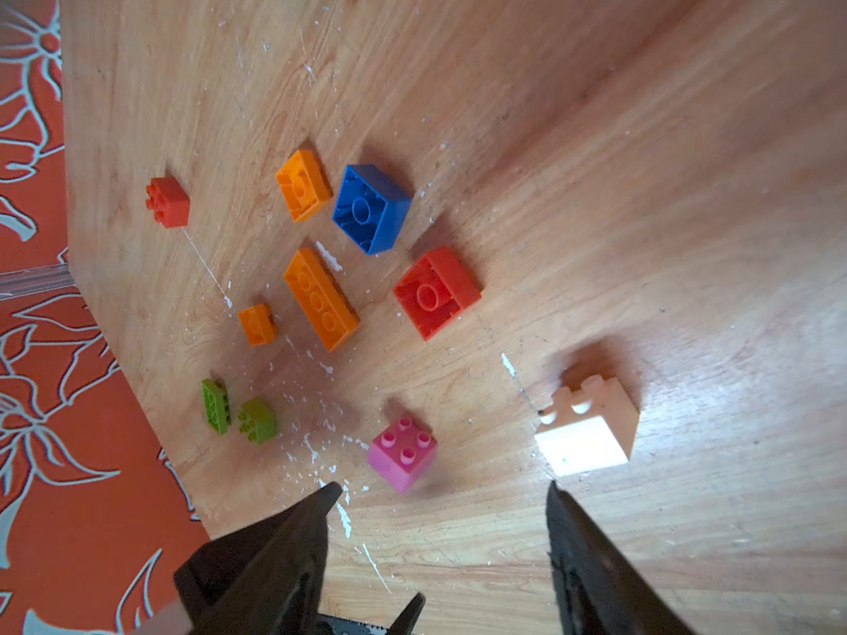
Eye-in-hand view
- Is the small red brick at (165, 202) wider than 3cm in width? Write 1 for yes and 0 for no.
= 1
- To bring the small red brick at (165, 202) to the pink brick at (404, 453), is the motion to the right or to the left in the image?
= right
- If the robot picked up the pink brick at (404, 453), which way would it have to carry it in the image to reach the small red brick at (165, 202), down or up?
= up
